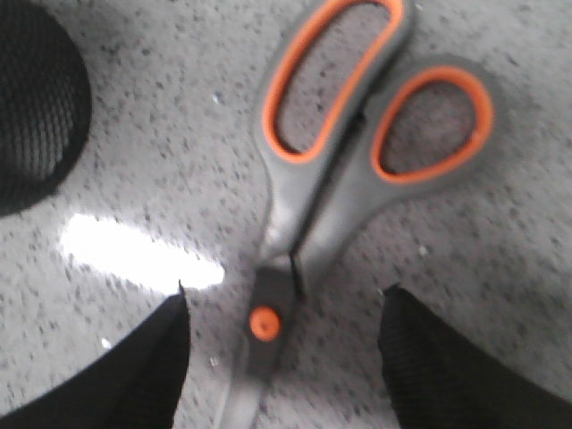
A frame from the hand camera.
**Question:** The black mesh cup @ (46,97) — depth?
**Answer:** The depth is 0.147 metres.

